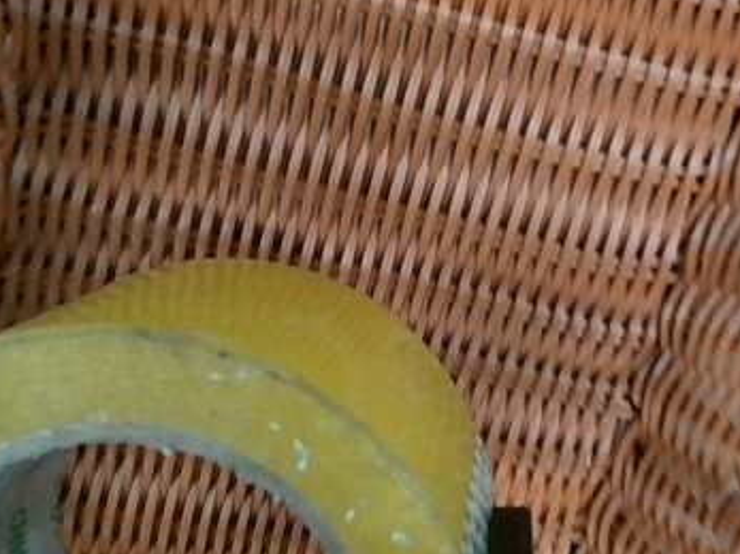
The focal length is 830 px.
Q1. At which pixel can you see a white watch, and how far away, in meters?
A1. There isn't a white watch in this view.

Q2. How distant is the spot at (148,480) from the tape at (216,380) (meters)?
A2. 0.150 meters.

